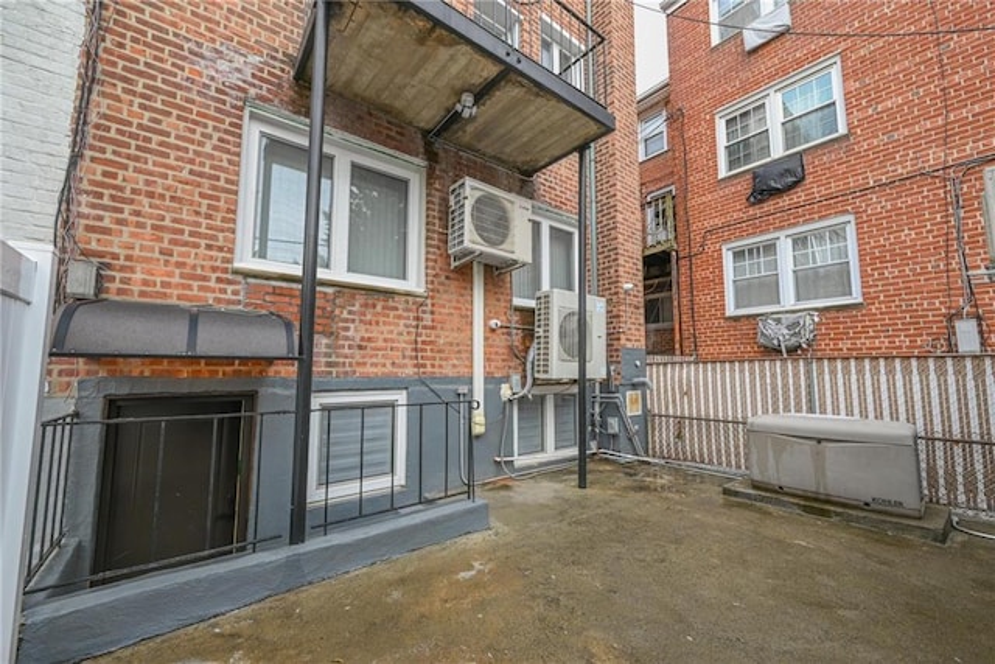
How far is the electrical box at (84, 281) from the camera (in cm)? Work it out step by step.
Endpoints: (82, 258), (82, 299)
True size ≈ 26.4 cm
Size in pixels = 299 − 258 = 41 px
Focal length ≈ 410 px
Depth = focal length × true size ÷ size in pixels = 410 × 26.4 ÷ 41 = 264.0 cm
